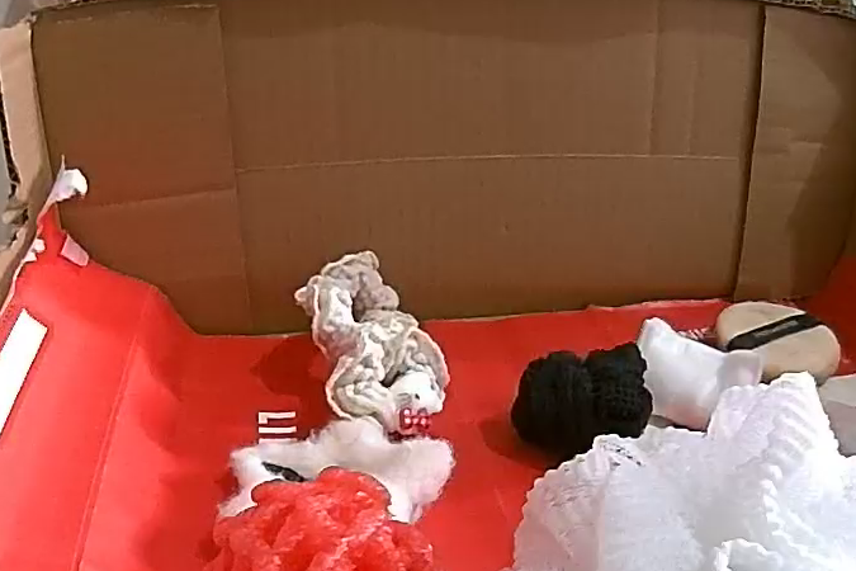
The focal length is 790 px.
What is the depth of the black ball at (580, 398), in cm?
23.9
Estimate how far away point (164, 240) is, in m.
0.285
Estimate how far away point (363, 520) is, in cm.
13.7
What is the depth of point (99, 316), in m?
0.261
